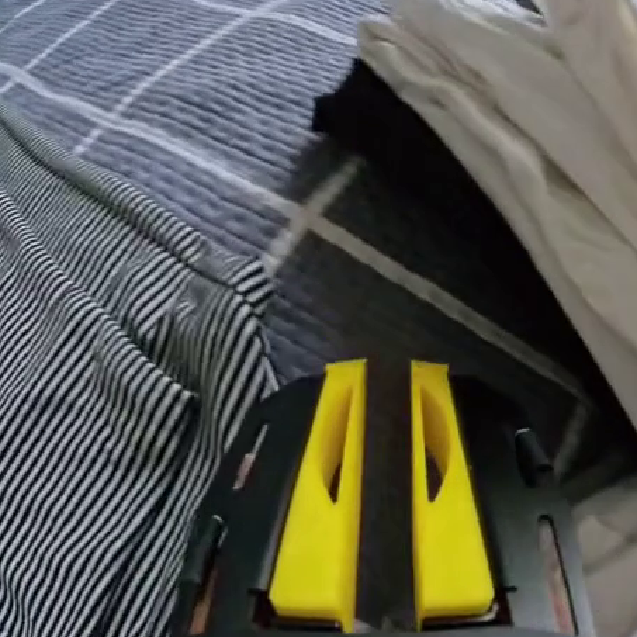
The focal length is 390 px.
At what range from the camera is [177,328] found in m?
0.183

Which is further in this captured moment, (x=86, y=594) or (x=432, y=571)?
(x=86, y=594)

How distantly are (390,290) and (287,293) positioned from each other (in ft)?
0.160

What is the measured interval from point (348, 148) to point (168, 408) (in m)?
0.165

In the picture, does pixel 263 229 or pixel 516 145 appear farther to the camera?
pixel 263 229

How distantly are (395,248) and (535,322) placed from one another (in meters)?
0.079

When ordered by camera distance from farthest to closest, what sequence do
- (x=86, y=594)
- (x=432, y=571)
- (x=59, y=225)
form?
(x=59, y=225), (x=86, y=594), (x=432, y=571)

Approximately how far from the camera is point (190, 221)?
208mm

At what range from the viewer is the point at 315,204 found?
20.6 centimetres

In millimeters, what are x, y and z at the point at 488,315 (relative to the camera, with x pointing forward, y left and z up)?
(179, -81, 3)

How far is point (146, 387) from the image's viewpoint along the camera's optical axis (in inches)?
6.65

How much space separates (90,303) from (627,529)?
0.260m

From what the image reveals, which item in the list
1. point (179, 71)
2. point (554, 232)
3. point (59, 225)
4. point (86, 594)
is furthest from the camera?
point (179, 71)

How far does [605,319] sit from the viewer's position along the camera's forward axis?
0.104 metres

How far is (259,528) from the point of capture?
0.230ft

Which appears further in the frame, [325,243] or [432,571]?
[325,243]

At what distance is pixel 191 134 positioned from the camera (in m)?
0.231

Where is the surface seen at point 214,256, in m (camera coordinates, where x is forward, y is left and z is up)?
(0.196, 0.052, 0.031)

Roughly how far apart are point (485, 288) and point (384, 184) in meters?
0.078

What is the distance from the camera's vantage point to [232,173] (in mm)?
217

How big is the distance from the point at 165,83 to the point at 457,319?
254 millimetres

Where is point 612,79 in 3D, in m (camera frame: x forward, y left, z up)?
(0.093, -0.088, 0.082)

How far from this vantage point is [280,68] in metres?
0.250
